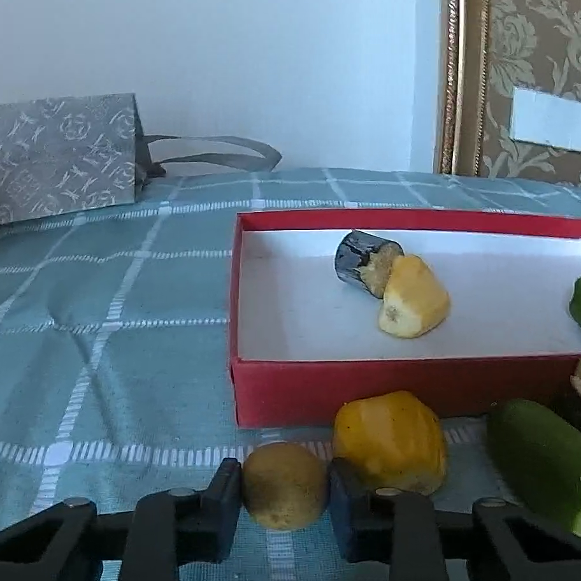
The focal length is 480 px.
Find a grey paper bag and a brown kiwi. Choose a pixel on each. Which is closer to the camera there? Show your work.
Grey paper bag: at (28, 158), depth ≈ 40.5 cm
Brown kiwi: at (284, 485), depth ≈ 13.5 cm
Comparison: 13.5 < 40.5
Closer: brown kiwi
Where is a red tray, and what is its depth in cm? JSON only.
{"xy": [416, 388], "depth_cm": 18.5}
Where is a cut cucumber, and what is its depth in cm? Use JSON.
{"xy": [553, 467], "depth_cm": 14.1}
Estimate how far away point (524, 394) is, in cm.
19.1
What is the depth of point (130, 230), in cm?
40.1
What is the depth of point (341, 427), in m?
0.168
